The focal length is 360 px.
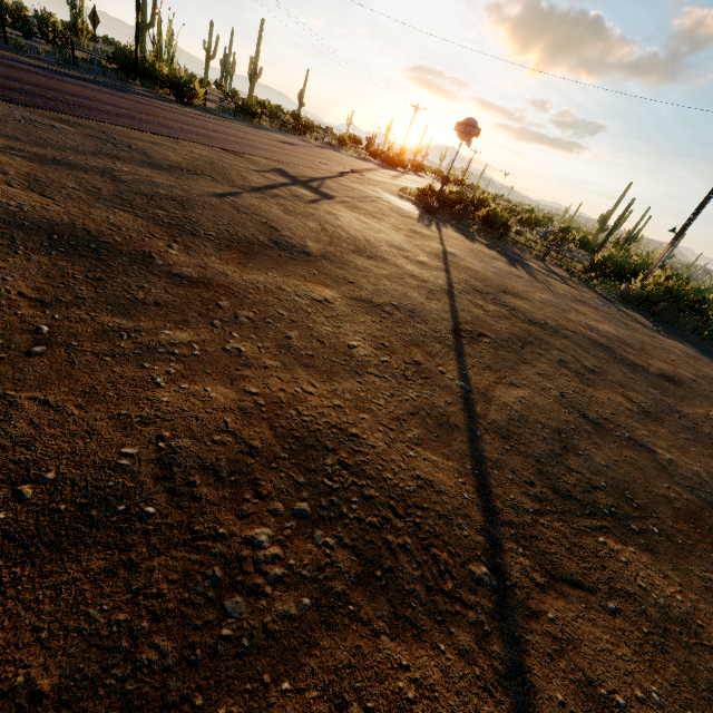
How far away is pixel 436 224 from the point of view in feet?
51.1

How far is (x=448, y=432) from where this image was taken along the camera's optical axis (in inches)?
151

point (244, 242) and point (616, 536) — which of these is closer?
point (616, 536)

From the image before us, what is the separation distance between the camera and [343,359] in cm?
426

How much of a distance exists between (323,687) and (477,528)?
1609 millimetres

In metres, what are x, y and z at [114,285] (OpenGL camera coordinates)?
(-2.56, 0.75, -3.77)

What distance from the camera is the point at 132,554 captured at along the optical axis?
191cm

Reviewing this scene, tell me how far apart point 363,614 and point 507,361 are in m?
4.79

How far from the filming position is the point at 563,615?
8.24 ft

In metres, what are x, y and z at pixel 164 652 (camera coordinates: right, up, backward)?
(-0.90, -1.38, -1.66)

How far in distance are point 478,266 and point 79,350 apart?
408 inches

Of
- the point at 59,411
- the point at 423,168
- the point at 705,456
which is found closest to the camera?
the point at 59,411

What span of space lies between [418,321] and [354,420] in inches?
120

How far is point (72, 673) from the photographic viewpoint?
151cm

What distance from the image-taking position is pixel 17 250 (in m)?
3.62

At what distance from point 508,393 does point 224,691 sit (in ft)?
14.6

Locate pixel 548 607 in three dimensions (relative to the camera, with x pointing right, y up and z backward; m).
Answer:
(1.36, -1.78, -2.53)

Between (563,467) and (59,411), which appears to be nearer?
(59,411)

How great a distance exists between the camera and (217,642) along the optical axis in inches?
69.3

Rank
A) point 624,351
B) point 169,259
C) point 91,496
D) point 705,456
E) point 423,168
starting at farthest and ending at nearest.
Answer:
point 423,168 > point 624,351 > point 705,456 > point 169,259 > point 91,496

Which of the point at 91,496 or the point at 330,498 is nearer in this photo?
the point at 91,496

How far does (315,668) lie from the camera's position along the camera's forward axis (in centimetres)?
181

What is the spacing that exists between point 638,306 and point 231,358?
1966cm
